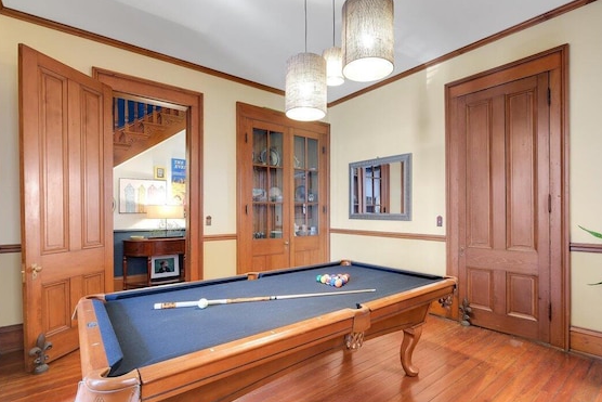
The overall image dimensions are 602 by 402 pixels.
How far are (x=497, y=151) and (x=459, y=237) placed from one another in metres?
0.92

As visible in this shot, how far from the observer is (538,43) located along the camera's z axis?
2.69m

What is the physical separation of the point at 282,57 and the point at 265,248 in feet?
7.53

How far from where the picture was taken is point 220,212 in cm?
383

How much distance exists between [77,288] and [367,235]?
3.13 meters

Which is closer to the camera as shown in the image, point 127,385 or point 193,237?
point 127,385

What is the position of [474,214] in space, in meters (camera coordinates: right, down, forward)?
(1.74, 0.13, 3.09)

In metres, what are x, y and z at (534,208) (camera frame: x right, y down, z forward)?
(2.04, 0.07, 2.68)

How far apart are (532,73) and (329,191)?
2.78 meters

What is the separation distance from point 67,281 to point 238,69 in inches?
108

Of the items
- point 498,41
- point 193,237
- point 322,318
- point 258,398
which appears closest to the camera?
point 322,318

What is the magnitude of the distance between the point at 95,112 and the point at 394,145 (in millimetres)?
3111

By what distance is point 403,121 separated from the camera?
3772 mm

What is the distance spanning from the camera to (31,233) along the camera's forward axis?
92.1 inches

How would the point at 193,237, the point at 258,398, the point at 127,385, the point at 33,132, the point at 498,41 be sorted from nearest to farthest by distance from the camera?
the point at 127,385, the point at 258,398, the point at 33,132, the point at 498,41, the point at 193,237

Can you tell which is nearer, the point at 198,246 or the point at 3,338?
the point at 3,338

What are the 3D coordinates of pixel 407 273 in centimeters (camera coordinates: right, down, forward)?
(82, 56, 239)

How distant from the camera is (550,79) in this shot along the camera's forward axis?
8.56 ft

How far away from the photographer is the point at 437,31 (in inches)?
115

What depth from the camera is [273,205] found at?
434cm

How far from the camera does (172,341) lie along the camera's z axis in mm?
1205

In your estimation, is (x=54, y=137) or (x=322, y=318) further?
(x=54, y=137)

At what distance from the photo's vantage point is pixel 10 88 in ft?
8.84
